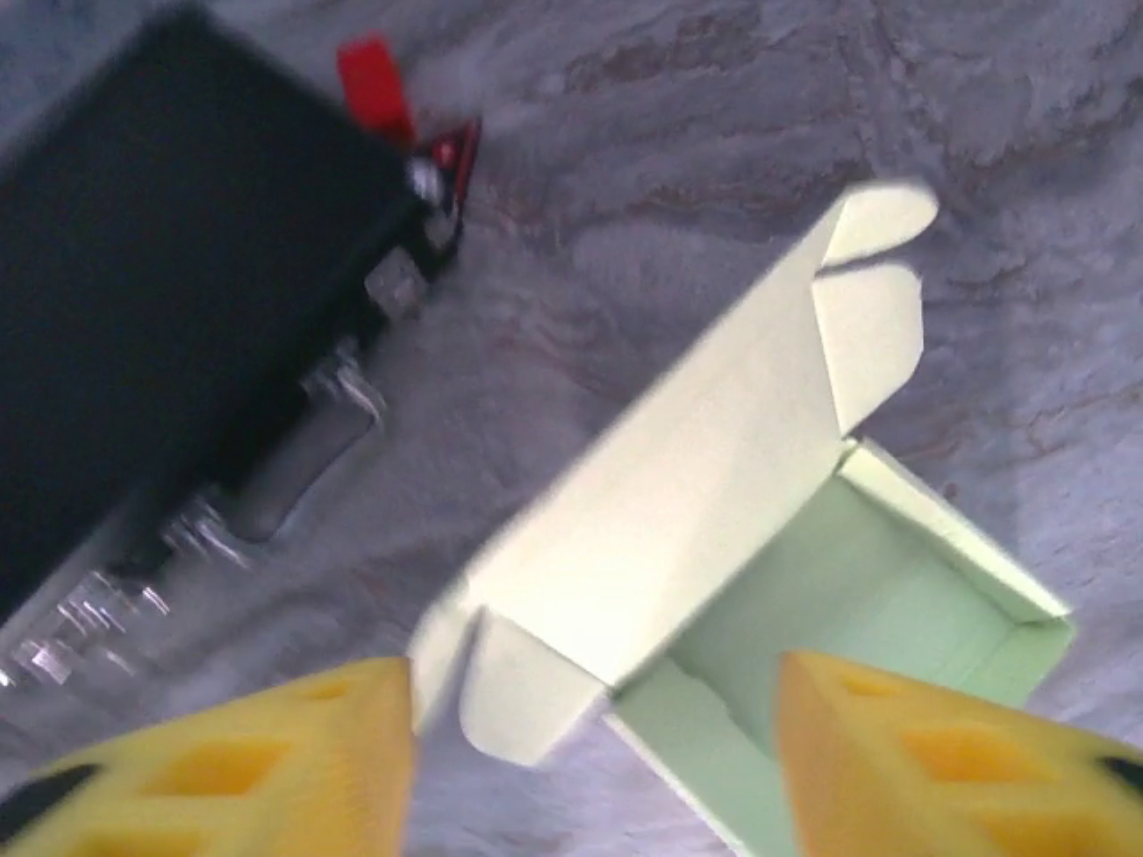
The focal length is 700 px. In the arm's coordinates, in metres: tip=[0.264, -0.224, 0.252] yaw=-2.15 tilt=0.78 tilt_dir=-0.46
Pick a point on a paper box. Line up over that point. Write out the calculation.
Paper box: pixel (724, 534)
Spot straight below the gripper: (648, 675)
Error right in the picture ≈ 0.033 m
Error up in the picture ≈ 0.052 m
Picture right, in the arm's axes = (cos(yaw), sin(yaw)) = (cos(-2.15), sin(-2.15)) = (-0.547, -0.837)
Picture up, in the arm's axes = (-sin(yaw), cos(yaw)) = (0.837, -0.547)
Move = error right · picture right + error up · picture up = 0.033 · (-0.547, -0.837) + 0.052 · (0.837, -0.547) = (0.025, -0.056) m
Target = tip + move = (0.264, -0.224) + (0.025, -0.056) = (0.289, -0.280) m
Length of the move = √(0.025² + (-0.056)²) = 0.061 m
Lined up already (within 0.02 m)? 0.061 ≥ 0.02, so no
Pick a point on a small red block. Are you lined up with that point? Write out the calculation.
Small red block: pixel (370, 75)
Spot straight below the gripper: (648, 675)
Error right in the picture ≈ -0.144 m
Error up in the picture ≈ 0.317 m
Picture right, in the arm's axes = (cos(yaw), sin(yaw)) = (cos(-2.15), sin(-2.15)) = (-0.547, -0.837)
Picture up, in the arm's axes = (-sin(yaw), cos(yaw)) = (0.837, -0.547)
Move = error right · picture right + error up · picture up = -0.144 · (-0.547, -0.837) + 0.317 · (0.837, -0.547) = (0.344, -0.053) m
Target = tip + move = (0.264, -0.224) + (0.344, -0.053) = (0.608, -0.277) m
Length of the move = √(0.344² + (-0.053)²) = 0.348 m
Lined up (within 0.02 m)? 0.348 ≥ 0.02, so no
